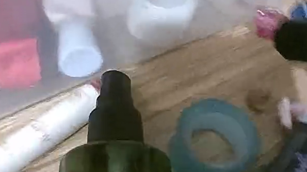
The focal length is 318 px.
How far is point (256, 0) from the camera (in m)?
0.187
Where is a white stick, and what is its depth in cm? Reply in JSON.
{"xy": [34, 139], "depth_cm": 13.1}
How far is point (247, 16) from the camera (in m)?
0.198
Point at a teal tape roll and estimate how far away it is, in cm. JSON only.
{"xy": [215, 139], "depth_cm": 15.1}
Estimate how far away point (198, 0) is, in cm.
15.5
